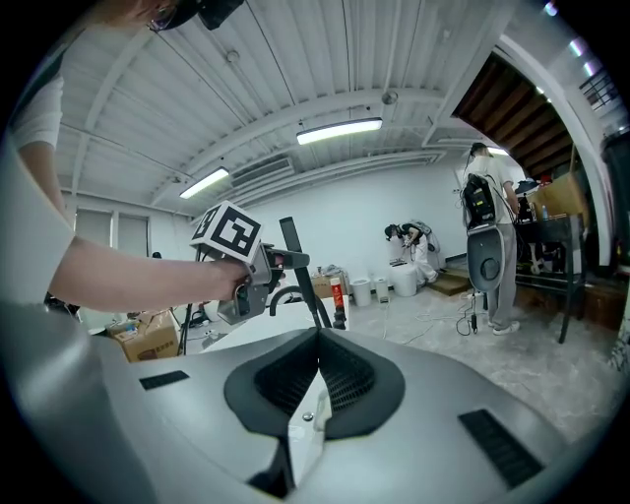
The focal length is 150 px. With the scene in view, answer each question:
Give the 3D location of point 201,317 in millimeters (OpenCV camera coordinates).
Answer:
(-3451, 2105, 3528)

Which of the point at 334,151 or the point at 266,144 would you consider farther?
the point at 334,151

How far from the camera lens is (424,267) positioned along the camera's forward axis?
10.102 feet

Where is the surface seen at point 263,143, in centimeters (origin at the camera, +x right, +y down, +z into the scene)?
(-117.9, -223.3, 275.9)

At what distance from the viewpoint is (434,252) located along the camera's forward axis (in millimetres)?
3306

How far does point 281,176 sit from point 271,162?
0.43m

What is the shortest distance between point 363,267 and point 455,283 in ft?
6.94

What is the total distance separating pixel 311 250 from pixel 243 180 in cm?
256.9

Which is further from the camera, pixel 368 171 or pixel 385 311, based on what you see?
pixel 368 171

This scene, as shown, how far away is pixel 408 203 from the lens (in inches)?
146.51

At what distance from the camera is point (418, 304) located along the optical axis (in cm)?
242.7

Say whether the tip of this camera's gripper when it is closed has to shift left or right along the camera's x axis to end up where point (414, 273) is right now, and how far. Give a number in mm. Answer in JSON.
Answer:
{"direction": "right", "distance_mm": 2179}

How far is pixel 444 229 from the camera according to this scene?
354.2cm

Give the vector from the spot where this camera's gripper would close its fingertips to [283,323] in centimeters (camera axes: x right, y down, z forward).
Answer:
(-30.5, 65.5, 116.6)

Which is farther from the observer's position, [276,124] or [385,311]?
[385,311]

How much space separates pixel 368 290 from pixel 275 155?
361.7 cm

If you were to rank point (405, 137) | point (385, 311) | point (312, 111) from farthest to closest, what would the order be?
1. point (405, 137)
2. point (385, 311)
3. point (312, 111)

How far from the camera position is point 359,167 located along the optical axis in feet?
11.77

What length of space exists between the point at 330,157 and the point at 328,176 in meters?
0.55

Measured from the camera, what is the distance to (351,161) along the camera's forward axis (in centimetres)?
343.8

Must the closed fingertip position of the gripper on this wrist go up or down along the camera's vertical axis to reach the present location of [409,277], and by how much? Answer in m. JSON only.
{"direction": "down", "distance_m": 0.622}

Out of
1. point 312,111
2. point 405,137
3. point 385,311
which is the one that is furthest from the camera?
point 405,137

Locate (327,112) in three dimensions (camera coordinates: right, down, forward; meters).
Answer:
(0.181, -2.583, 2.317)

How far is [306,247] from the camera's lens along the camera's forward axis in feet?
13.41

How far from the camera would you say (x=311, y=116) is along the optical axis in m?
2.35

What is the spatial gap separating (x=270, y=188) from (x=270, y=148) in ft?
3.59

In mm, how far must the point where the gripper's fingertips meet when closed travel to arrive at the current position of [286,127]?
3486
